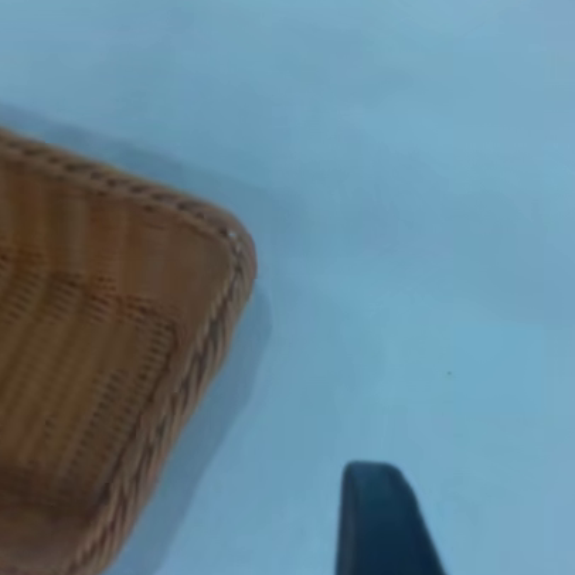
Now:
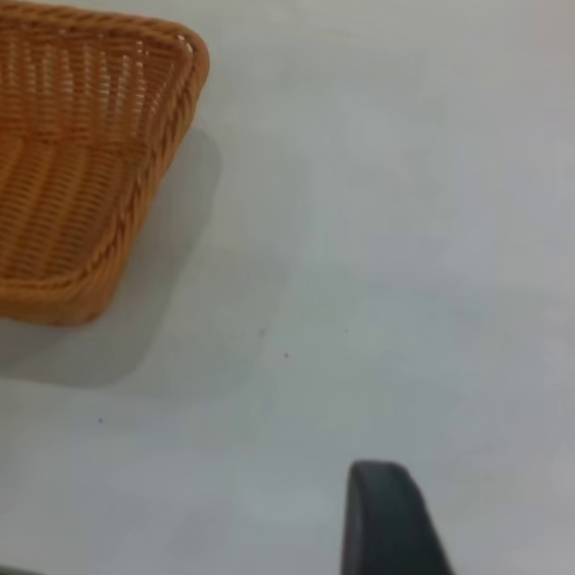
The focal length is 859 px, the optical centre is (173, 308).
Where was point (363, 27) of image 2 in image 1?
[457, 160]
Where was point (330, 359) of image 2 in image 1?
out of view
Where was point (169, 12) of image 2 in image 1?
[230, 109]
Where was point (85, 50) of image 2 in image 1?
[117, 214]
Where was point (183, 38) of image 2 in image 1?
[232, 234]
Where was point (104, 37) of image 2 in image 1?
[138, 209]
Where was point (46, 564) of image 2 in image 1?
out of view
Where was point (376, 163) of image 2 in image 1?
[444, 359]
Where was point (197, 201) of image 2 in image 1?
[231, 381]
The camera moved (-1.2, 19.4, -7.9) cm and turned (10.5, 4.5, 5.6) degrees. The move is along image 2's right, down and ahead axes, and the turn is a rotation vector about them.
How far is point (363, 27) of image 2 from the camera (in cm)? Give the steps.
Same point in image 1: (457, 160)
Lens distortion: small
Without the rotation = (457, 160) rotated by (-10.5, -4.5, -5.6) degrees = (372, 298)
Disparity in y = 298 - 27 = 271 px
Pixels from centre = 298 - 308 = -10 px
Depth = (focal length × move down - pixels from centre × move ahead) / disparity = (859 × 19.4 - (-10) × (-7.9)) / 271 = (16664.6 - 79) / 271 = 16585.6 / 271 = 61.2 cm
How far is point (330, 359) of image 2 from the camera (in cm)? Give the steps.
Same point in image 1: out of view, so can't triangulate
Estimated depth ≈ 48.0 cm
